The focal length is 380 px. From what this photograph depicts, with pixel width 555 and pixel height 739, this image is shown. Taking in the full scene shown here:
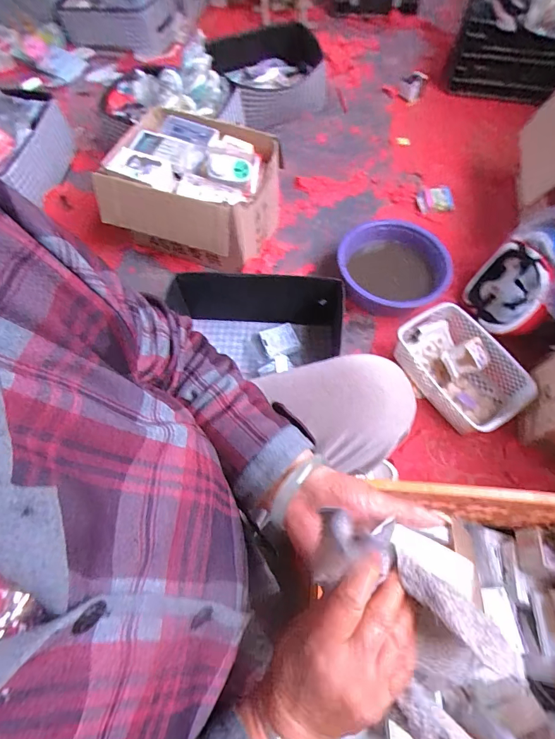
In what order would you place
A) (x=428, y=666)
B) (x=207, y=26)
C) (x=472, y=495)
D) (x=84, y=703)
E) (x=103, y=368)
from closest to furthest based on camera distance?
(x=84, y=703), (x=103, y=368), (x=428, y=666), (x=472, y=495), (x=207, y=26)

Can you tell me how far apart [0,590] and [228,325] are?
0.921m

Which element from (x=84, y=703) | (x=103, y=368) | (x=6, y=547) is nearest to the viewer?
(x=6, y=547)

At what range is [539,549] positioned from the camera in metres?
0.634

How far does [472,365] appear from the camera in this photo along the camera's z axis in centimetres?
88.7

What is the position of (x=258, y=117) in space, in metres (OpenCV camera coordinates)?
(-0.073, -0.988, 1.473)

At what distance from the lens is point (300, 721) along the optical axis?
24.9 centimetres

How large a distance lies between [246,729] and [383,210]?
1343 millimetres

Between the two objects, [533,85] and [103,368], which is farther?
[533,85]

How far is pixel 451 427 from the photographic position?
897mm

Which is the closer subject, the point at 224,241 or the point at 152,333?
the point at 152,333

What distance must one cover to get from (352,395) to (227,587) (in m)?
0.231

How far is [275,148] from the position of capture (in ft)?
3.238

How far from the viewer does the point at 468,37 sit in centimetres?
120.4

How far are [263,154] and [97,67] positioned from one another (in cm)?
131.7

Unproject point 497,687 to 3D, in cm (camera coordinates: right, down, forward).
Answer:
(33.0, 47.7, 56.3)

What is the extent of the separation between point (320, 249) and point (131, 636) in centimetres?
112.7

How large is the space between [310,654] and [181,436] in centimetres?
17.0

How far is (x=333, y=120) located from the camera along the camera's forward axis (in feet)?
4.892

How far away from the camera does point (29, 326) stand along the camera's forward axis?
204 mm

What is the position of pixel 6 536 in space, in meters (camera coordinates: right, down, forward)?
(-0.110, 0.068, 0.152)

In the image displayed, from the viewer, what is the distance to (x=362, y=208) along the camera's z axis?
1.267 m

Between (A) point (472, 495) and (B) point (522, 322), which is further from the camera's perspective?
(B) point (522, 322)
